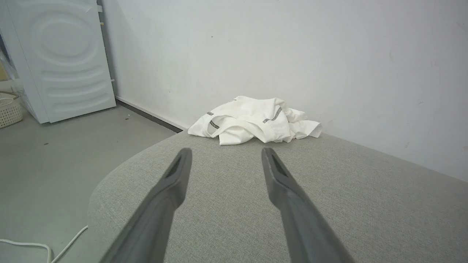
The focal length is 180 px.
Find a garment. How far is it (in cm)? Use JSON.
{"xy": [255, 121], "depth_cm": 39.4}
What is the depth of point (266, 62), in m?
0.68
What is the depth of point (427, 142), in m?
0.49
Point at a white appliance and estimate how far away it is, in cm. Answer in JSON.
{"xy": [62, 58], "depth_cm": 104.0}
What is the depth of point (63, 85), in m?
1.09
